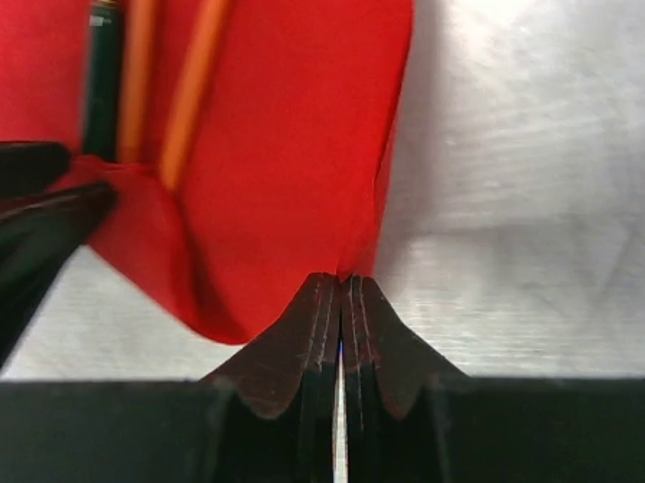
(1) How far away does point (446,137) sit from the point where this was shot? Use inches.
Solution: It's about 6.2 inches away.
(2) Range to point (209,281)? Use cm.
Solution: That's 21.1 centimetres.
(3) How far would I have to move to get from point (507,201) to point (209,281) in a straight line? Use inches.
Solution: That's roughly 4.4 inches.
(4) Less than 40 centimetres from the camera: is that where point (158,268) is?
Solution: Yes
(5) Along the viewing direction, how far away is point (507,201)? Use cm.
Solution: 15.6 centimetres from the camera.
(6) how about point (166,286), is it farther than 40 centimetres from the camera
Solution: No
